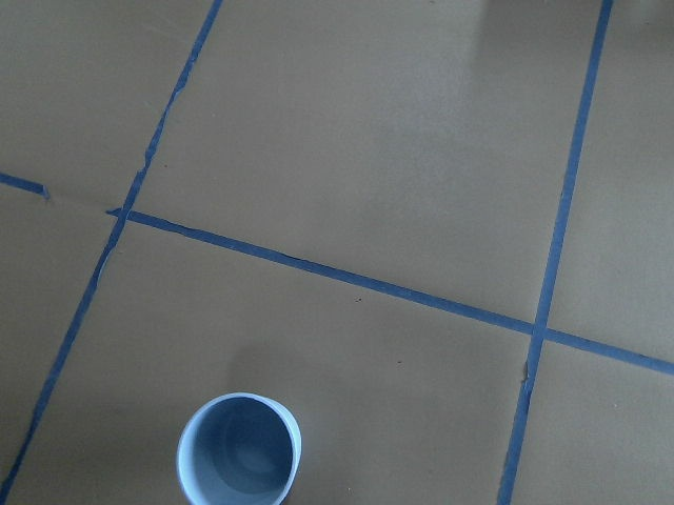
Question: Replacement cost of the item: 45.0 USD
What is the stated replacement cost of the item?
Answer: The stated replacement cost of the item is 45.0 USD.

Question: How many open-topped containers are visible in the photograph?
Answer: There is one open-topped container visible.

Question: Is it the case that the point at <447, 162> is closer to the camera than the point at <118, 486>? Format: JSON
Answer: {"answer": false}

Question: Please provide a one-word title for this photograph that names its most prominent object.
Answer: Cup

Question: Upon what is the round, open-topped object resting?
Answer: A flat, greyish-brown surface

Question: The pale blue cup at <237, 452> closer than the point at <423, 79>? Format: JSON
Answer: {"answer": true}

